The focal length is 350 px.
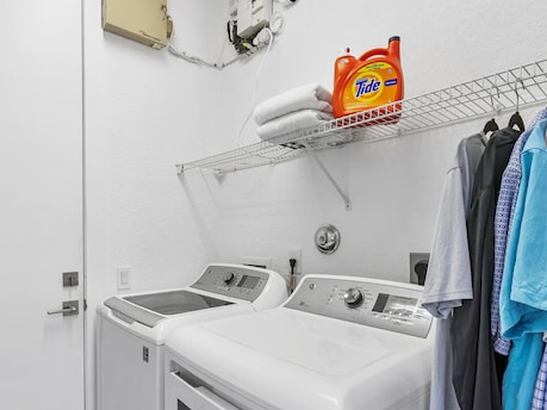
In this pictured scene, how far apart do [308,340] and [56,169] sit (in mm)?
1427

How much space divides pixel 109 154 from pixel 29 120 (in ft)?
1.25

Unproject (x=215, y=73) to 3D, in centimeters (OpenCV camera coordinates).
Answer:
(-40, -87, 237)

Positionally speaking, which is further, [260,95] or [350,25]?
[260,95]

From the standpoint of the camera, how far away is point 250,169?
2154 millimetres

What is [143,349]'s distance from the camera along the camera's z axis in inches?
49.1

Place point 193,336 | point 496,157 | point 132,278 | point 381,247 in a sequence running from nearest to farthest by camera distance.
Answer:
point 496,157 < point 193,336 < point 381,247 < point 132,278

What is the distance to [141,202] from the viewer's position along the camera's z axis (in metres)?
1.96

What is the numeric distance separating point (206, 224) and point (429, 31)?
1.53 meters

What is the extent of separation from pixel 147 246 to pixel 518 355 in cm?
172

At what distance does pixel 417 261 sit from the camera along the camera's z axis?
54.3 inches

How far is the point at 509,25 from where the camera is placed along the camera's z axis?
1.26 meters

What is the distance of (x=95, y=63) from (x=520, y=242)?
1.95 metres

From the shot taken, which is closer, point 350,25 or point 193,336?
point 193,336

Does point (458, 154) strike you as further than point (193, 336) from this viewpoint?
No

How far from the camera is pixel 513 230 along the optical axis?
0.74 m

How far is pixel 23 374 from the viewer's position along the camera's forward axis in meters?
1.49

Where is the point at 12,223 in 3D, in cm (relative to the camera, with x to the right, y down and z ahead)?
(-118, 8, 151)

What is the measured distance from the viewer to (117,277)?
1.81 metres

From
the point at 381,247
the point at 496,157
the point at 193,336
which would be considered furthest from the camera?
the point at 381,247

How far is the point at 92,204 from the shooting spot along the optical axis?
1751mm

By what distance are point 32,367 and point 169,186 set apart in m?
1.13

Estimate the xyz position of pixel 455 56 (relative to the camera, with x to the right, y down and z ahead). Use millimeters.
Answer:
(663, -541, 1380)
